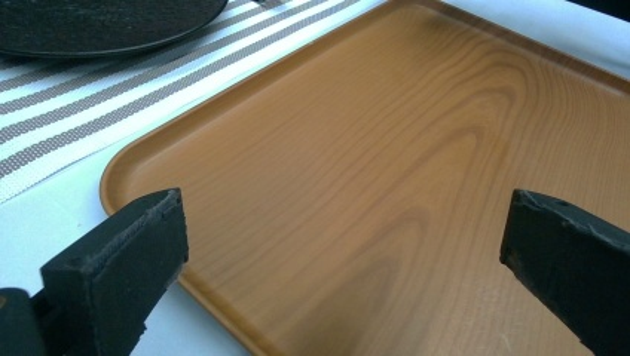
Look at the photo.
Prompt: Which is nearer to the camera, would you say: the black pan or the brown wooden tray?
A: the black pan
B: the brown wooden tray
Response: B

